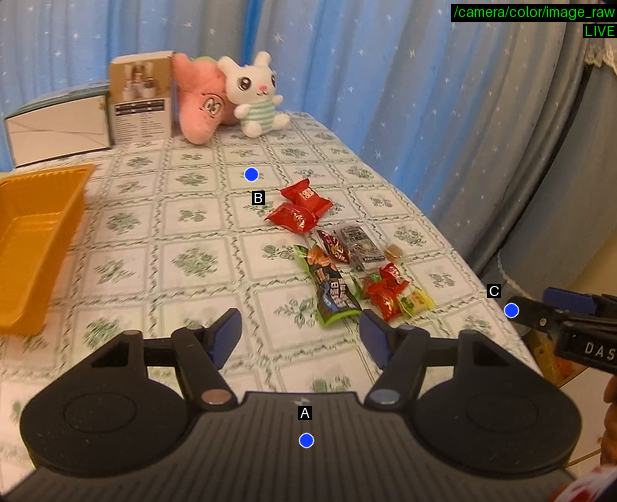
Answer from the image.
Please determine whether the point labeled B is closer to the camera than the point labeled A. Nope
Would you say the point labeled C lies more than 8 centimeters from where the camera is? Yep
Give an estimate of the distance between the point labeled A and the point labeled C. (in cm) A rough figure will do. 19 centimeters
